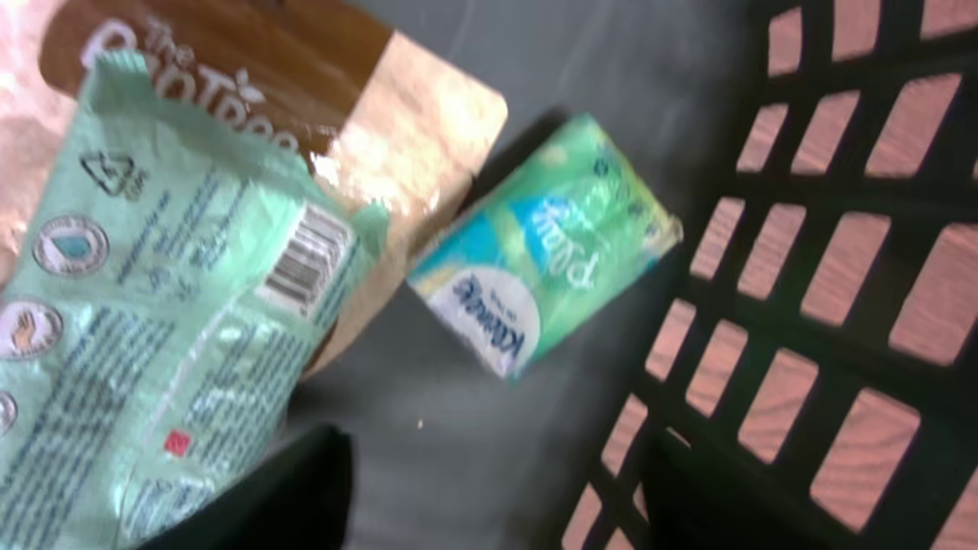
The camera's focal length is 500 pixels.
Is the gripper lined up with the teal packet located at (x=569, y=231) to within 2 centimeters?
No
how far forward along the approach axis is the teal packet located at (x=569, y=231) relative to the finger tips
The teal packet located at (x=569, y=231): 0.060 meters.
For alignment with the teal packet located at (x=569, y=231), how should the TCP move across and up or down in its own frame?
Move 0.023 meters to the right and 0.022 meters up.
